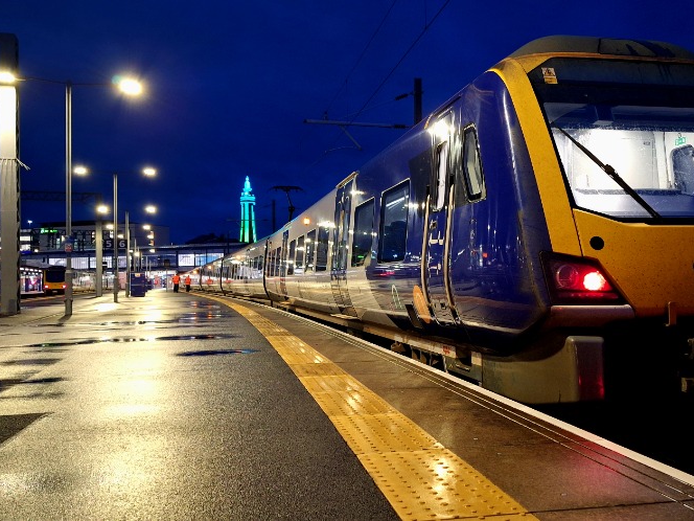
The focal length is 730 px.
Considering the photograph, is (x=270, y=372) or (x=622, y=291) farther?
(x=270, y=372)

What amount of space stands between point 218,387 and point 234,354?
9.25 feet

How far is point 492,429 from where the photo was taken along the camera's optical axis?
4545 millimetres

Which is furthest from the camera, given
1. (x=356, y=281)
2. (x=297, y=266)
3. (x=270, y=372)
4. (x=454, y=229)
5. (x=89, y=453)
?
(x=297, y=266)

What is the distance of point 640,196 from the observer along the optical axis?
4817mm

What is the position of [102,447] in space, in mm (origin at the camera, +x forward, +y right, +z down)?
(4568, -1459, 1125)

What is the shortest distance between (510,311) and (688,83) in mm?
2286

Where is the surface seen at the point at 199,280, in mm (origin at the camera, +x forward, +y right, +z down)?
(64463, -12627, 1757)

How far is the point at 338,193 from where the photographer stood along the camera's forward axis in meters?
12.8

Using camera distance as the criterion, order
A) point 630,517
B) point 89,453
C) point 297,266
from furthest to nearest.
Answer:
point 297,266 → point 89,453 → point 630,517

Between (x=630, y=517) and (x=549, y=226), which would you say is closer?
(x=630, y=517)

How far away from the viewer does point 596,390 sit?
4456 millimetres

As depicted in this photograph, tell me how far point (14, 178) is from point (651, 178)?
1998cm

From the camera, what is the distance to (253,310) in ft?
73.6

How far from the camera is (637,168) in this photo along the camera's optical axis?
16.8ft

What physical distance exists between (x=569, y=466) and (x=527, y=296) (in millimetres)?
1307

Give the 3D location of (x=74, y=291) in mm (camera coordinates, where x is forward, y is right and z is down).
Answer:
(66652, -23664, 2701)

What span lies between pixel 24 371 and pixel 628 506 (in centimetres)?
695

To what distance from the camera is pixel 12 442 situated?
15.6 feet

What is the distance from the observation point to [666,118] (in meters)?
5.27

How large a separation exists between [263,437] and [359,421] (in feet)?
2.28

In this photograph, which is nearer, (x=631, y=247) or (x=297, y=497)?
(x=297, y=497)

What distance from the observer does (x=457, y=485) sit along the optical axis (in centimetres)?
347
